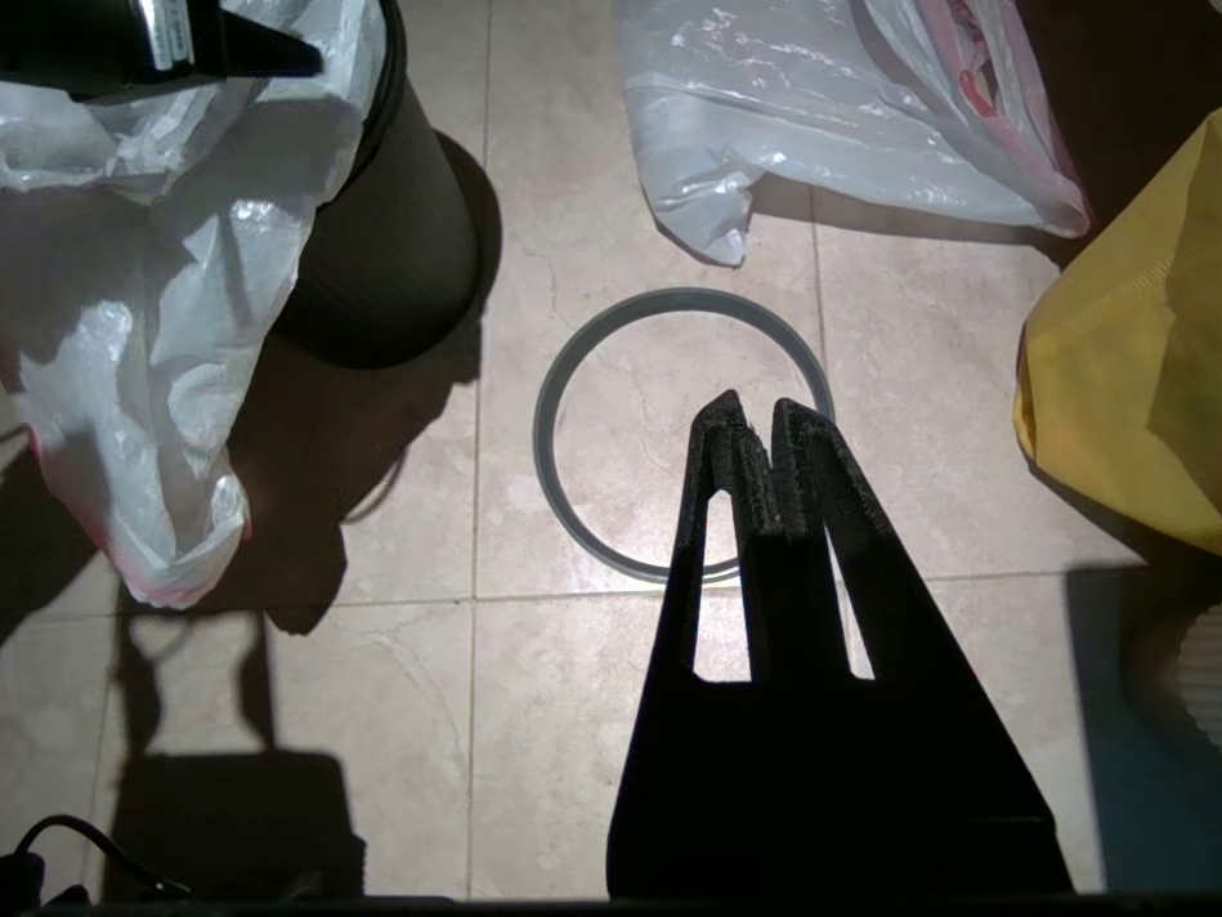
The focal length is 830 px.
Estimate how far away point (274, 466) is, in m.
0.696
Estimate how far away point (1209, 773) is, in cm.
61.4
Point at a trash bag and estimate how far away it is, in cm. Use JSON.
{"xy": [874, 101], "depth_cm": 68.8}
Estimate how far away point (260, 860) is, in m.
0.626
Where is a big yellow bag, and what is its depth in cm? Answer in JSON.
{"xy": [1200, 416], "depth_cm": 52.7}
